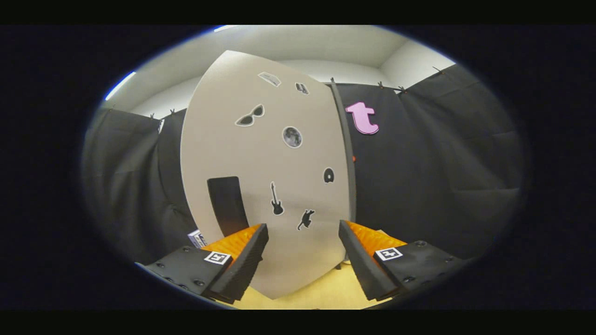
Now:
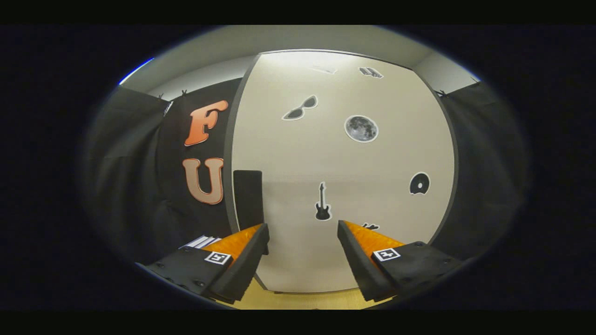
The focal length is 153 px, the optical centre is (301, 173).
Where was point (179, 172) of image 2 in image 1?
[178, 180]
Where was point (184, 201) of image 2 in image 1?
[185, 203]
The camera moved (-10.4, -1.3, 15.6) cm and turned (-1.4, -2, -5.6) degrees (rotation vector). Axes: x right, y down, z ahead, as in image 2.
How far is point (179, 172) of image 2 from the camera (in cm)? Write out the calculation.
Match in image 1: (178, 180)
Lens distortion: too large to triangulate
Depth by eye ~ 63.5 cm
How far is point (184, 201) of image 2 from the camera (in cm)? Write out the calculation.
Match in image 1: (185, 203)
Lens distortion: too large to triangulate
Depth by eye ~ 64.9 cm
